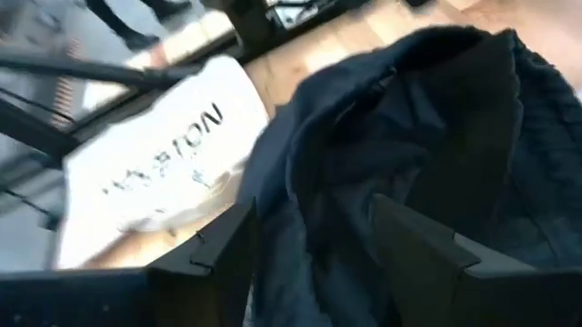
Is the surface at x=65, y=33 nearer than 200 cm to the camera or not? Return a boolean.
False
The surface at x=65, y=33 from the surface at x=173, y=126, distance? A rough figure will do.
351 cm.
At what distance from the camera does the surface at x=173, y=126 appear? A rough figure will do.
38 cm.
